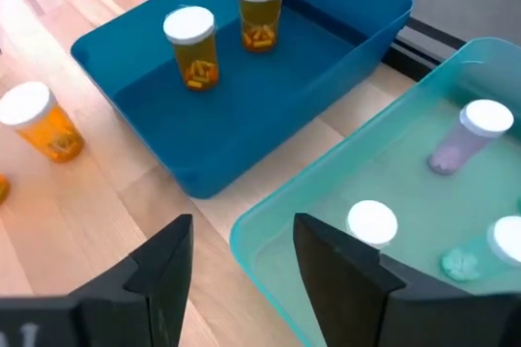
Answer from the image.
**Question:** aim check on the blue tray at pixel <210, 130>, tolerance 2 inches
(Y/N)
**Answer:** Y

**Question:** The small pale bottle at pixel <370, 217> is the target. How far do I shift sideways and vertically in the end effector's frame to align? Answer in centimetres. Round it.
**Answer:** right 8 centimetres, then down 3 centimetres

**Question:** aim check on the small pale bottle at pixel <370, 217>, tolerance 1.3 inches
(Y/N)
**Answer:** N

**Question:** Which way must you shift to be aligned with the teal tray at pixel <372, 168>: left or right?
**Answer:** right

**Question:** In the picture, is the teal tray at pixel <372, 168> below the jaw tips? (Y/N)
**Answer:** N

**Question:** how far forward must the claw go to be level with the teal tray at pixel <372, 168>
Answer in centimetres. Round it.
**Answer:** roughly 15 centimetres

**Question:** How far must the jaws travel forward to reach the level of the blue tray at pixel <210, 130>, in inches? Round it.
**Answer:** roughly 8 inches

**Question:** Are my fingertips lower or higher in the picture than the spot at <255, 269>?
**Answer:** higher

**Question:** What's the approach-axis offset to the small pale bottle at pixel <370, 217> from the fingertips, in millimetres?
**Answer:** roughly 63 millimetres

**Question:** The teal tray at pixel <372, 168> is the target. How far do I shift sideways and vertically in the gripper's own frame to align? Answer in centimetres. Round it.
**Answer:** right 12 centimetres, then down 3 centimetres

